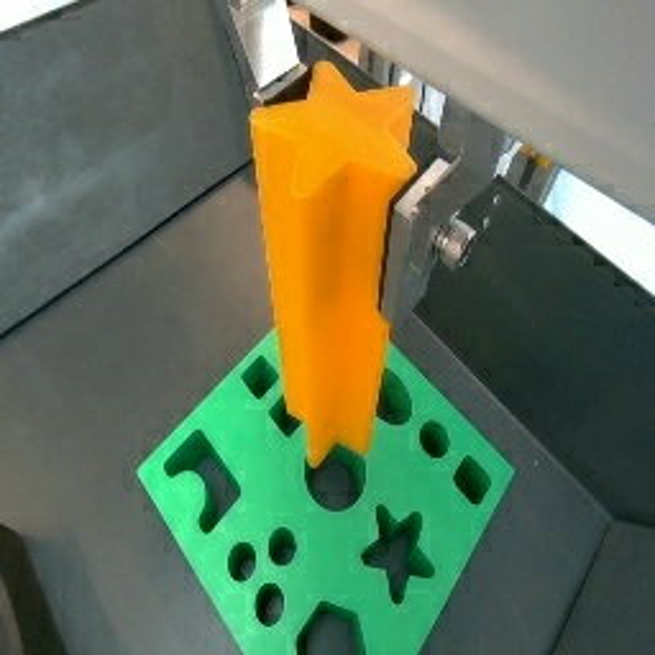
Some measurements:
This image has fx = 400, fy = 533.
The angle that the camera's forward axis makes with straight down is 35°.
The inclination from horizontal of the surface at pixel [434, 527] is 1°.
